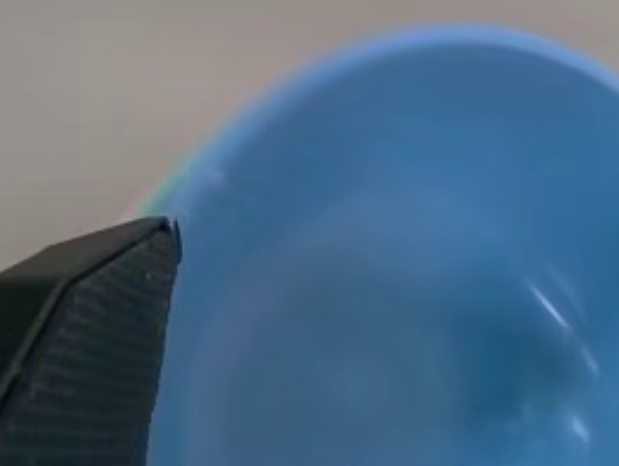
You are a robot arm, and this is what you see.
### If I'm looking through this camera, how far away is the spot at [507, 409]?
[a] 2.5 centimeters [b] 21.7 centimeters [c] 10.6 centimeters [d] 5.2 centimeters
b

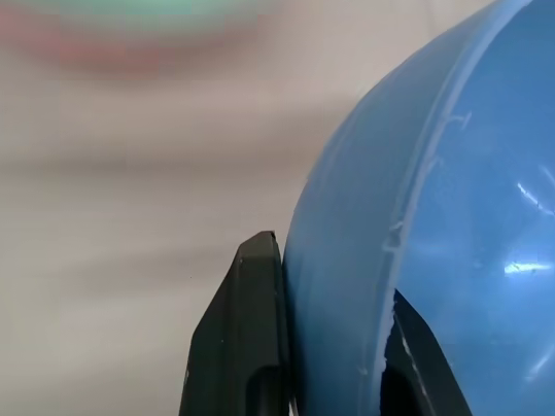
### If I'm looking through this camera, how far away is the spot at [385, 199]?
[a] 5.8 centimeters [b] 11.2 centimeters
a

